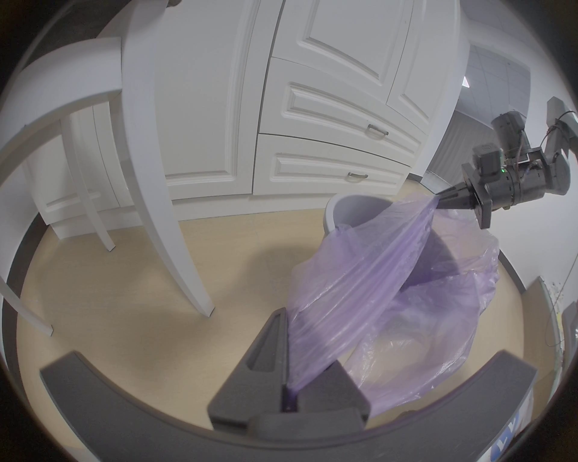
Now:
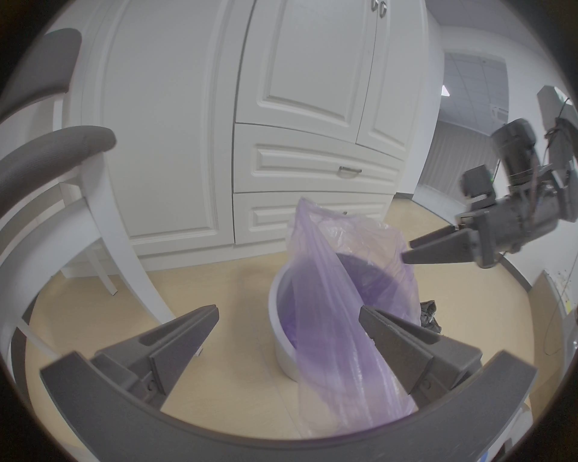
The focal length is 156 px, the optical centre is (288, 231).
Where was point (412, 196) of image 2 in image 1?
[421, 179]
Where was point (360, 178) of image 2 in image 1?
[385, 142]
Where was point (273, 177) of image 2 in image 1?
[303, 121]
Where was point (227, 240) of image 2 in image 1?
[244, 189]
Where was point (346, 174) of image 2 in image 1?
[373, 134]
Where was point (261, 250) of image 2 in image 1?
[278, 205]
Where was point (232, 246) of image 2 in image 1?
[248, 197]
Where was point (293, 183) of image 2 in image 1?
[323, 132]
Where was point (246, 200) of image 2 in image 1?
[271, 143]
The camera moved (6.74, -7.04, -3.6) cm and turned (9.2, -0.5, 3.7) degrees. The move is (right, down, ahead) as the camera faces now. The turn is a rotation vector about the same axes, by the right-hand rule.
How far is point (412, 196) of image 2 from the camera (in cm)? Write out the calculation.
Same point in image 1: (421, 179)
Lens distortion: too large to triangulate
Estimated depth ≈ 194.0 cm
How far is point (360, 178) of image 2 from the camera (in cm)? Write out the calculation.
Same point in image 1: (385, 142)
Lens distortion: too large to triangulate
Estimated depth ≈ 55.9 cm
